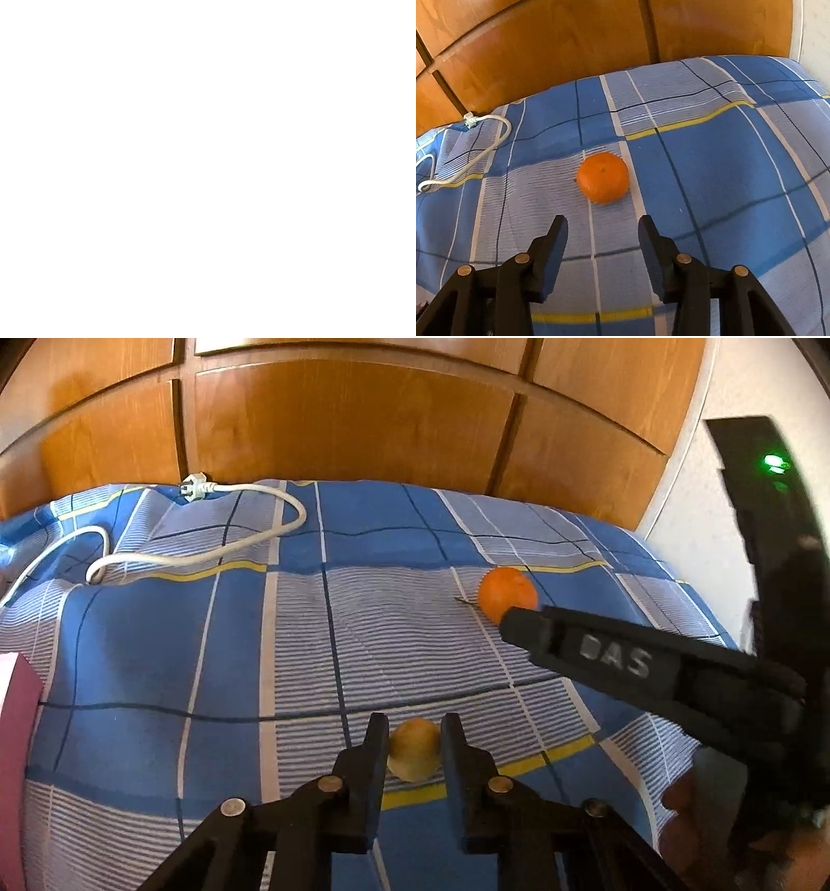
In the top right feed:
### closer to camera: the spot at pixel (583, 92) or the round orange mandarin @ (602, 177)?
round orange mandarin @ (602, 177)

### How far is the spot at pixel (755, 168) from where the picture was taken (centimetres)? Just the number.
14.5

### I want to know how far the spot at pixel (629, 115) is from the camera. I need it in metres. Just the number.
0.220

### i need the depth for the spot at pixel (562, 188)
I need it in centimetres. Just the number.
17.8

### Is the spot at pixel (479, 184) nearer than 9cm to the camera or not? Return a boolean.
false

